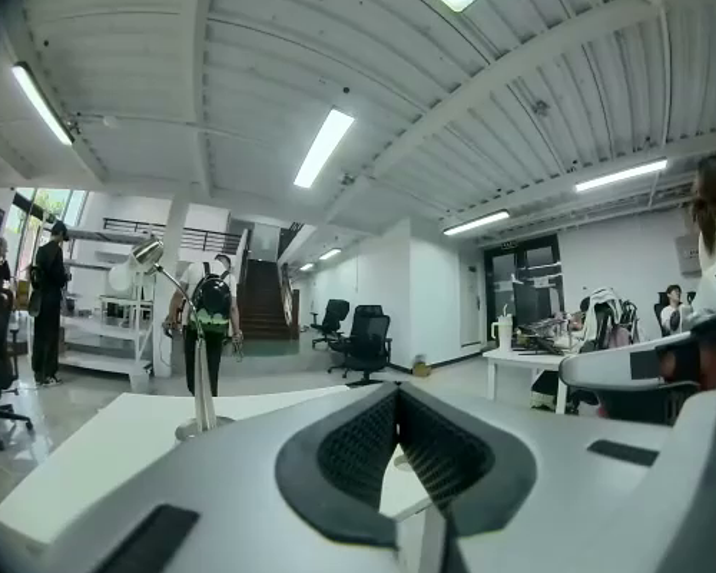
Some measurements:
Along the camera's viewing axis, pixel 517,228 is 376 cm out.
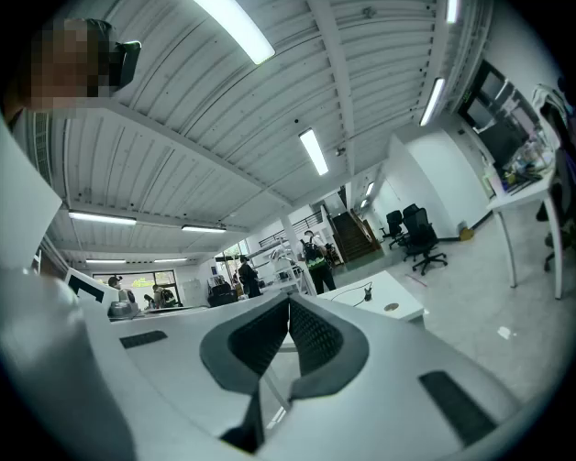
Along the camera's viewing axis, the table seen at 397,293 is 48 cm out.
